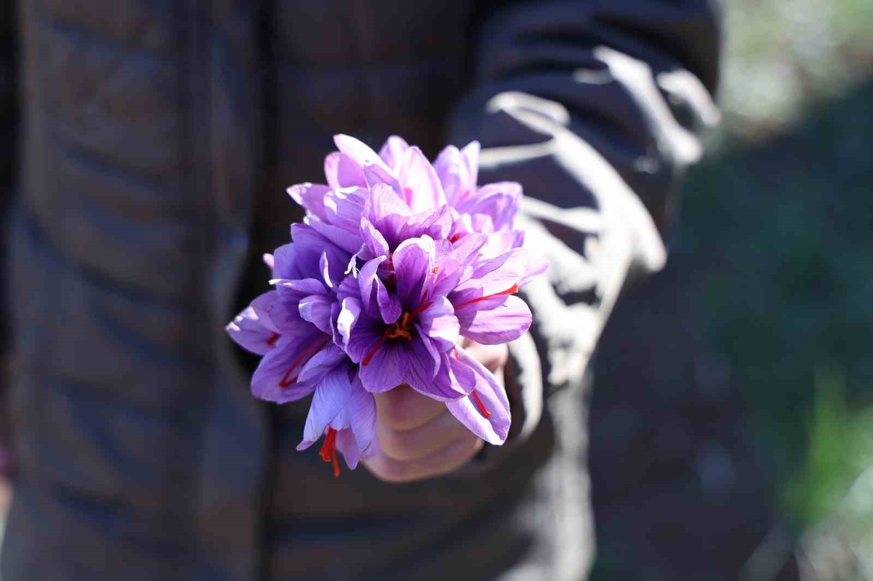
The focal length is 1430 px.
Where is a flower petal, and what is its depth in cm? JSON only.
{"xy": [487, 400], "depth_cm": 58.4}
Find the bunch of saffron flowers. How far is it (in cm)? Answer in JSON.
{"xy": [389, 292], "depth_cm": 57.8}
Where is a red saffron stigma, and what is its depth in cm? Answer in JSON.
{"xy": [485, 297], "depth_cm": 58.3}
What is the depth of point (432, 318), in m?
0.563
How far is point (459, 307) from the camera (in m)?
0.581
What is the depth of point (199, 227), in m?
0.813
